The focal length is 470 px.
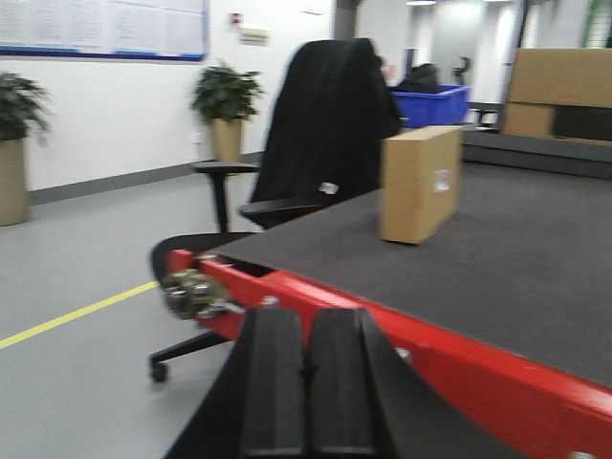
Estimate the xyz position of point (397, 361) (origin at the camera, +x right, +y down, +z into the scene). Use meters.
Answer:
(0.018, 0.030, 0.095)

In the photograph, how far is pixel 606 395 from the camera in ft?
1.26

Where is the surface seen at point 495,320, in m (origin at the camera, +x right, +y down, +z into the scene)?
(0.202, 0.114, 0.508)

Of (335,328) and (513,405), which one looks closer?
(335,328)

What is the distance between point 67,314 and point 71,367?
12.53 inches

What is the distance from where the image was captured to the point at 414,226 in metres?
0.70

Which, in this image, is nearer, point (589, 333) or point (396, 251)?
point (589, 333)

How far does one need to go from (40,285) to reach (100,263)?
33.8cm

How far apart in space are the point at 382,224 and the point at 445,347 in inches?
11.71

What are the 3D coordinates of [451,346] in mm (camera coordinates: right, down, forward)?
(141, 129, 461)

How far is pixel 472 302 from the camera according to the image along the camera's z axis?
54.6cm

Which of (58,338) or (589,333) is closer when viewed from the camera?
(589,333)

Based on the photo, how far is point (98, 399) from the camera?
168.7 cm

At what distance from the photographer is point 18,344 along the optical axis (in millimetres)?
1902

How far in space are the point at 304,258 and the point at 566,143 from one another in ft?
2.68

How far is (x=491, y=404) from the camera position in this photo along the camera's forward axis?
42.8cm

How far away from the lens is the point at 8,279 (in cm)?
244.9

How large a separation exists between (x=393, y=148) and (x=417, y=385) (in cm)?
61.2

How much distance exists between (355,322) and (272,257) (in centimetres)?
57.0

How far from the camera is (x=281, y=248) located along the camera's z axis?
0.71m

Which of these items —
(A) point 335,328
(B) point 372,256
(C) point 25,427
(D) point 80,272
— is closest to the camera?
(A) point 335,328

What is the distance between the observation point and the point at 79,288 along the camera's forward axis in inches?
90.34

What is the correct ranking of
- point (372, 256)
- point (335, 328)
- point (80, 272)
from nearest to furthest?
point (335, 328), point (372, 256), point (80, 272)
